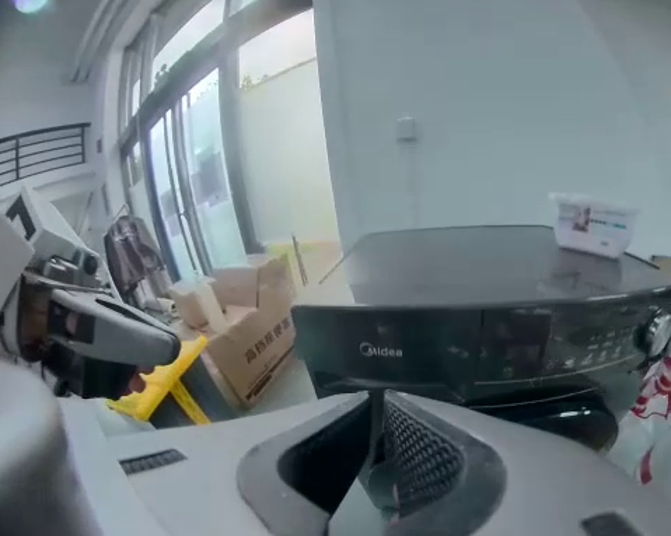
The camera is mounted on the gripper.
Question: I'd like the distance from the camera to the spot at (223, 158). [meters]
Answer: 1.67

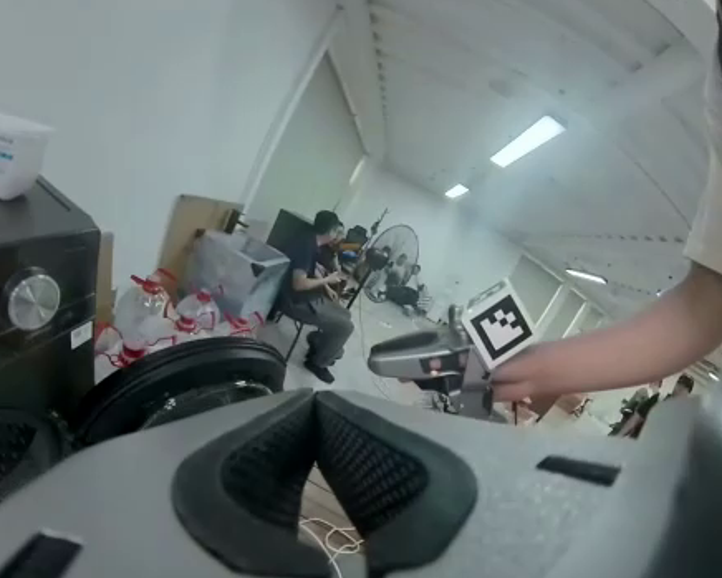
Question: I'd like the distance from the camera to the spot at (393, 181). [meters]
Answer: 5.48

